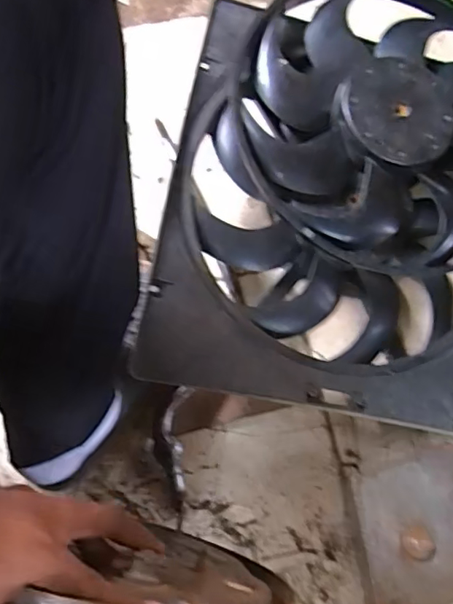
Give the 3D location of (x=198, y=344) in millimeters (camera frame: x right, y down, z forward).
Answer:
(-27, 42, 531)

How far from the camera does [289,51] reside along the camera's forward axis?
603 millimetres

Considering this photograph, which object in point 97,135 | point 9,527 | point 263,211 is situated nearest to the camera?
point 9,527

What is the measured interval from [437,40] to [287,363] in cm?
41.9

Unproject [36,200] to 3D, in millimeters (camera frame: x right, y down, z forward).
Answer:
(-121, -65, 348)

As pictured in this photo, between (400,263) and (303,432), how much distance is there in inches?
8.67

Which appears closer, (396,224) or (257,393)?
(257,393)

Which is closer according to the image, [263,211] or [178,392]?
[178,392]

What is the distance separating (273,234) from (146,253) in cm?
16.0

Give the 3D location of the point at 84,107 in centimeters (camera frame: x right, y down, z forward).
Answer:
(-8.8, -12.2, 33.9)

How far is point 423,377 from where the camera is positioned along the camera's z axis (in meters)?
0.566

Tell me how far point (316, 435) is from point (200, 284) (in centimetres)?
22.1

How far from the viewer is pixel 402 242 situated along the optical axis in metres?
0.591

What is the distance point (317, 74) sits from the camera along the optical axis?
23.07 inches

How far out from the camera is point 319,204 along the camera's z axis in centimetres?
58.4

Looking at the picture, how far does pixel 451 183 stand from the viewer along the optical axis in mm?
627

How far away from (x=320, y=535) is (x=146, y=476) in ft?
0.662

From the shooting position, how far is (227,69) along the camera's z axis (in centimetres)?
60.4

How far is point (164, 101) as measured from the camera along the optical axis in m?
0.720

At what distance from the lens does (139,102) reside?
0.727 metres

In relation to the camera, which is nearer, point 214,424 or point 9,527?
point 9,527

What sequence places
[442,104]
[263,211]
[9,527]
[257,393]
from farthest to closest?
[263,211], [442,104], [257,393], [9,527]

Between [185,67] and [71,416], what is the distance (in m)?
0.502
